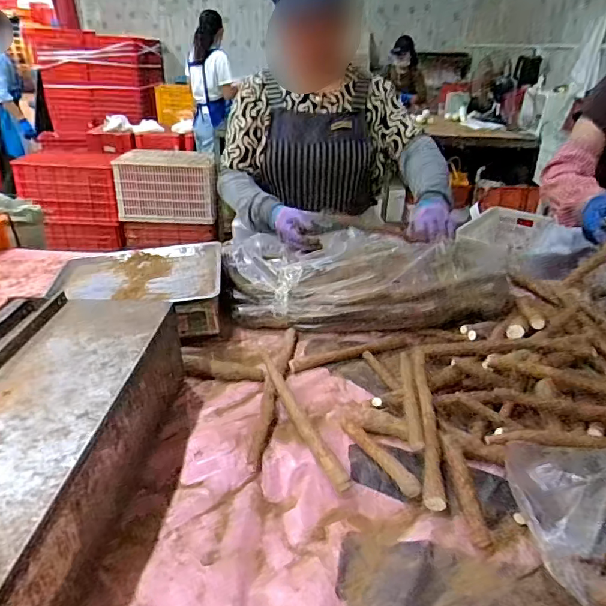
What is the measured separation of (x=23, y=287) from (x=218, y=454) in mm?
723

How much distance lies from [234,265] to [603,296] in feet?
2.29

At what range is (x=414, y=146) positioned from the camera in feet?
3.56

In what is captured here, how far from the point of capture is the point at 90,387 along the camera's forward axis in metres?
0.58

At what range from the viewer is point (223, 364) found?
82.3 cm

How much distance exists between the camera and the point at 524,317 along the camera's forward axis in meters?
0.84

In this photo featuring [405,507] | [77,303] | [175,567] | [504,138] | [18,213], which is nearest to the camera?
[175,567]

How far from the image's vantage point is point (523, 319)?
32.76 inches

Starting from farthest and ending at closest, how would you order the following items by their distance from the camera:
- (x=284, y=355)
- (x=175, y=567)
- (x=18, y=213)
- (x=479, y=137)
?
(x=479, y=137)
(x=18, y=213)
(x=284, y=355)
(x=175, y=567)

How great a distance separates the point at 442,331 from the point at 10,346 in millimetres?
700

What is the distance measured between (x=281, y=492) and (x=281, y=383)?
184 mm

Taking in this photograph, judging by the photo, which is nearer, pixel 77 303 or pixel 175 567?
pixel 175 567

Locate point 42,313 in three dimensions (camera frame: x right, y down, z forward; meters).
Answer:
(-0.389, 0.016, 0.714)

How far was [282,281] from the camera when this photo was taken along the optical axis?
92.9 cm

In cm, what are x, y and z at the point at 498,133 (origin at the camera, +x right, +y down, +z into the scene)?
(93.0, -80.7, 227.9)

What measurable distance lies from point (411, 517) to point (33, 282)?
0.97 metres

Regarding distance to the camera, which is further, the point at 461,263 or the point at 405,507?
the point at 461,263

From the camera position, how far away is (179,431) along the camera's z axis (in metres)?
0.71

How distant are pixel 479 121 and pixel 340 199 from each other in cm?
168.0

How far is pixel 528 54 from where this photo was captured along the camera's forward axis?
2.37 m

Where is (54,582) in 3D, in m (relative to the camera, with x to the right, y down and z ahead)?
(-0.231, 0.260, 0.445)

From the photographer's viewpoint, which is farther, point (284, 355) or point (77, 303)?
point (284, 355)

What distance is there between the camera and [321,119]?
1.15 metres
